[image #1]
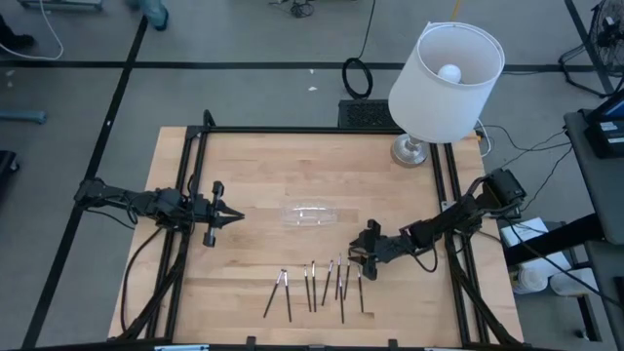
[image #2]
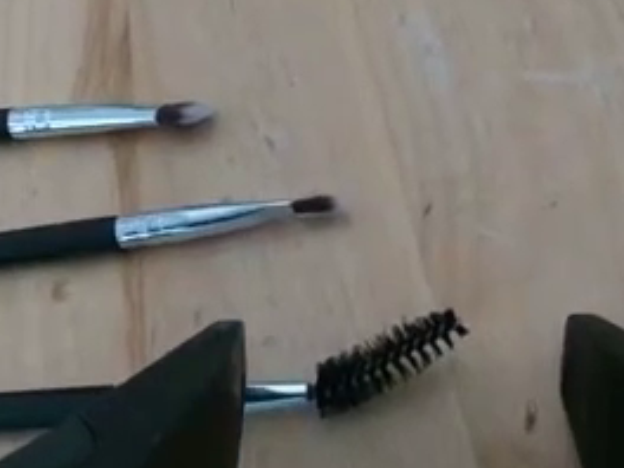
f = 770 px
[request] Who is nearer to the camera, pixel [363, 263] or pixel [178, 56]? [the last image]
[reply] pixel [363, 263]
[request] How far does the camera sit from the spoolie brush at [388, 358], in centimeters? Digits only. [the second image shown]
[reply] 11.2
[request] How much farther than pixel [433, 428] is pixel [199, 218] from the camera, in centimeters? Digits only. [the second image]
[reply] 2.1
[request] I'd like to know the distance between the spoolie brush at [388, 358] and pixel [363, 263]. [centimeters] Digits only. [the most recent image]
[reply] 1.8
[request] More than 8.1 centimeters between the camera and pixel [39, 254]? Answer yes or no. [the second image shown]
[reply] yes
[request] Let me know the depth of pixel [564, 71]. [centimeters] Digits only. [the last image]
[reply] 13.3
